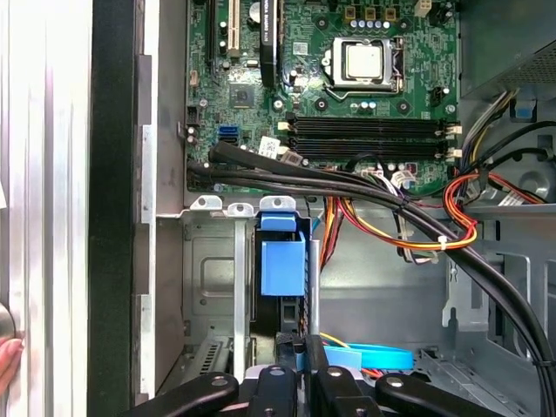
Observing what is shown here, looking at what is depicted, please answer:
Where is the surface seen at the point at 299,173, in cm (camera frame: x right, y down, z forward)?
(1.5, -2.4, 23.8)

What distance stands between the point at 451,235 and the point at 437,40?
0.19 meters

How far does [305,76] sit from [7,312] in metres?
0.35

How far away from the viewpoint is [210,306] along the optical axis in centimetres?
31.5

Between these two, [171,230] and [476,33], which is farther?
[476,33]

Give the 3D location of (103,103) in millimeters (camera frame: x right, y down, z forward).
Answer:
(-76, -46, 149)

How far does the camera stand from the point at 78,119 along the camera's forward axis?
320 mm

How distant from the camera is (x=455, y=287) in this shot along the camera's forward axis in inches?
10.55

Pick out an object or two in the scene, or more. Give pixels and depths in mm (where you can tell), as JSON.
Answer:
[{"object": "disk", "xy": [281, 265], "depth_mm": 166}, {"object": "motherboard", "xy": [261, 77]}]

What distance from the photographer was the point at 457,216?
0.27 metres

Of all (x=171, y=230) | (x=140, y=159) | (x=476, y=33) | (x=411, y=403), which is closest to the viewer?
(x=411, y=403)

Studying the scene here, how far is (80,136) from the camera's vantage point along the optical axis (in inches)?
12.57

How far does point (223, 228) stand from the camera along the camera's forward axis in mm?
318

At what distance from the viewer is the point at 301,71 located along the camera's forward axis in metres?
0.31

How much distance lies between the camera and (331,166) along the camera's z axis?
0.30m

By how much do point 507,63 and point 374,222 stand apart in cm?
16.4

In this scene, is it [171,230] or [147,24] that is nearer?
[147,24]

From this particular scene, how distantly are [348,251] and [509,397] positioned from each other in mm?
161
